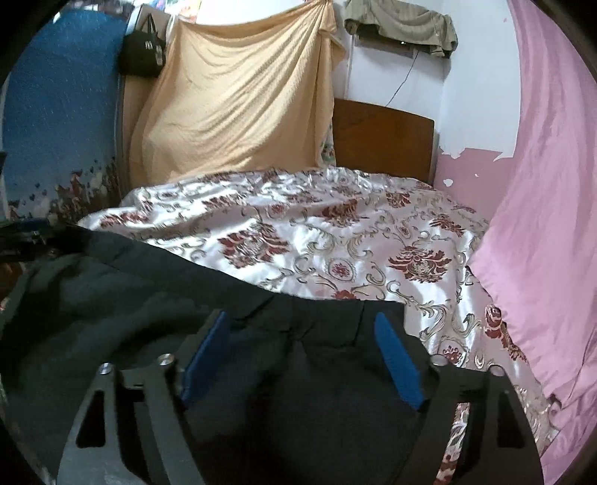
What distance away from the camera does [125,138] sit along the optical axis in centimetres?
95.9

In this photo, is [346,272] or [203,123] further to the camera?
[203,123]

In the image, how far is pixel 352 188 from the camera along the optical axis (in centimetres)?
111.3

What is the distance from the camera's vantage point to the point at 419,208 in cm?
82.4

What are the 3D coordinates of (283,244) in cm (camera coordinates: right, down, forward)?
(-3.8, -1.7, 51.7)

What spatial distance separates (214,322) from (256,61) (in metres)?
1.547

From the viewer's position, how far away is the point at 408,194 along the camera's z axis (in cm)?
87.4

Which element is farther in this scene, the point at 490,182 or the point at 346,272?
the point at 490,182

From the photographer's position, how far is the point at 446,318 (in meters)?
0.305

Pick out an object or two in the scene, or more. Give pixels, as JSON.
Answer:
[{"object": "garment", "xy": [112, 299]}, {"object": "pink curtain", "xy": [541, 224]}]

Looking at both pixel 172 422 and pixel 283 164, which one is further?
pixel 283 164

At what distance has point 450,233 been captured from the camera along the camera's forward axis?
603 millimetres

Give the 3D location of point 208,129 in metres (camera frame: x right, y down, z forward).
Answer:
(-0.478, -0.640, 1.013)

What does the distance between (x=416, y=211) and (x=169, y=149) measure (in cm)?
119.1

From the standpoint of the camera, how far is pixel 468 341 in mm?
257

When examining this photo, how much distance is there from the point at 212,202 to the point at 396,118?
52.49 inches

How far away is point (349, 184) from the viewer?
3.865 feet

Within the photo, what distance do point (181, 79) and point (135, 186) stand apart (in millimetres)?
739
